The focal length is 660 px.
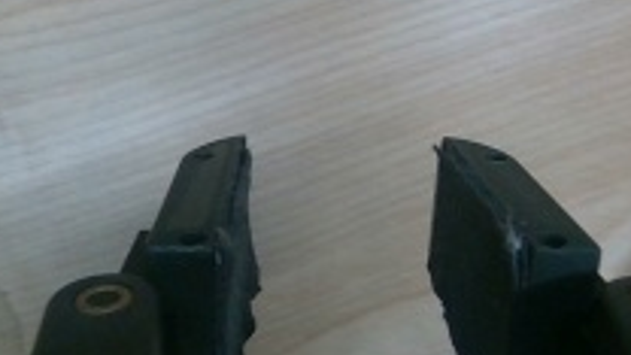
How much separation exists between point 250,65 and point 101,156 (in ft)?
0.138

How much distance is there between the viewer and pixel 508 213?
0.083 metres

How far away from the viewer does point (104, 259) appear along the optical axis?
0.488 ft

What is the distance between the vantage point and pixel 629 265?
0.159 meters

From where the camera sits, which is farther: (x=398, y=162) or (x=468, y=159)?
(x=398, y=162)

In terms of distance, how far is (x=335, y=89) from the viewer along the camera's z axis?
6.39 inches

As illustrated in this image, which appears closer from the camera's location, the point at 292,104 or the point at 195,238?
the point at 195,238

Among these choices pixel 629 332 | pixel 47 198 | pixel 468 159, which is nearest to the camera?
pixel 629 332

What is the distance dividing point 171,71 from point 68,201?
0.130 feet

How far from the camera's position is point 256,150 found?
157 millimetres

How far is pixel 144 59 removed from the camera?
0.524ft

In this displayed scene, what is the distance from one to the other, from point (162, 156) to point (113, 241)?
0.075ft

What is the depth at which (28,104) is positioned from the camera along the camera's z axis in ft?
0.507

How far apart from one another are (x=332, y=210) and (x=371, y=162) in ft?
0.050

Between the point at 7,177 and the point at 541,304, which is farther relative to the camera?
the point at 7,177

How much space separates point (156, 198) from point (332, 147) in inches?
1.71

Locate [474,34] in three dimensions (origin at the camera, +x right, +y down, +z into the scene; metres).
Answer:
(0.040, -0.036, 0.169)

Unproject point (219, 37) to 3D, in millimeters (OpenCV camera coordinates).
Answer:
(-24, -35, 162)

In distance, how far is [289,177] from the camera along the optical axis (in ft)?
0.514

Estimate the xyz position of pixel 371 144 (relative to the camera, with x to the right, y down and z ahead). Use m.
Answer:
(0.013, -0.008, 0.160)

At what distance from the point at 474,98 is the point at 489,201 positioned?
0.273ft

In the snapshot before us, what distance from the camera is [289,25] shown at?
0.165 metres

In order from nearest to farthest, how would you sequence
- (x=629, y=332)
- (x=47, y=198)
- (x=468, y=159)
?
1. (x=629, y=332)
2. (x=468, y=159)
3. (x=47, y=198)
